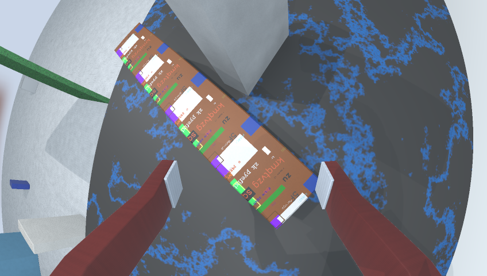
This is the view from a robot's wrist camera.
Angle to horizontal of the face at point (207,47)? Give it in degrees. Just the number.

90

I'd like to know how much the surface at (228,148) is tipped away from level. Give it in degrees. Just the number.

0

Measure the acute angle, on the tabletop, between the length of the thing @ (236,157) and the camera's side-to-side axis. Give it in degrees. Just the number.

44

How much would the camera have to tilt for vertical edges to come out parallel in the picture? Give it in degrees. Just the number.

75

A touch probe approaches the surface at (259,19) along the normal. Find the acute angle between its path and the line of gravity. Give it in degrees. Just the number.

90

